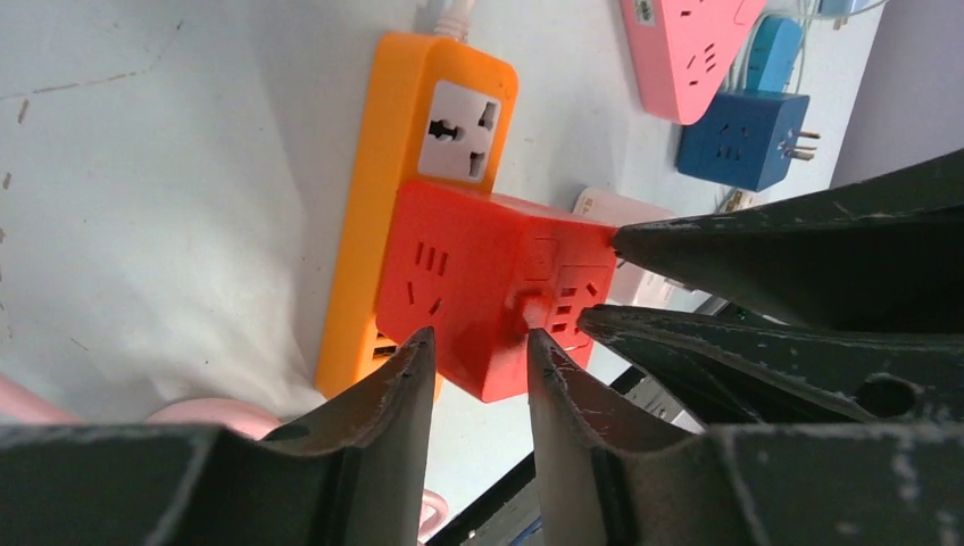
Of the two ends of the x-interval covering the red cube adapter at (500, 264) and the pink power strip at (684, 33), which, left or right, is set by the red cube adapter at (500, 264)? Answer: left
Would a line sliding down from the top of the photo reach the red cube adapter at (500, 264) before the pink power strip at (684, 33)? Answer: no
On the horizontal interval spanning the centers of the pink power strip at (684, 33) and the red cube adapter at (500, 264), which end, left or right, is the pink power strip at (684, 33) at? Answer: right
Moving straight from the camera at a steady speed, which of the red cube adapter at (500, 264) or the pink power strip at (684, 33) would be reached later? Answer: the pink power strip
If you crop this photo from the top edge downward, is the red cube adapter at (500, 264) the last of the two to be cut away, compared with the pink power strip at (684, 33)? Answer: yes
